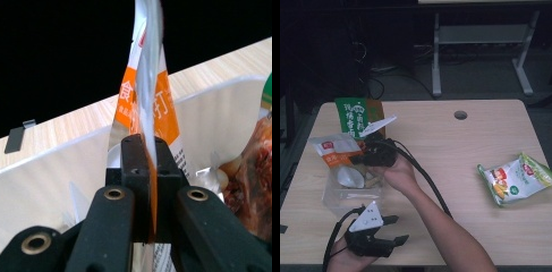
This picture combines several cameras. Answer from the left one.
1. Find the distance between the point at (238, 101) and the point at (173, 94). (in cm) Digits only.
13.6
2. depth from camera for the point at (262, 230)
(in cm) Digits only.
16.3
3. Out of the point at (238, 101) and the point at (183, 74), which one is the farther away?
point at (183, 74)
4. Could you estimate how much farther the point at (88, 193) is from the camera than the point at (205, 210)? (in cm) Digits only.
15.3
5. In terms of distance from the camera, does the point at (173, 94) exceed the point at (194, 161)? (yes/no)
yes
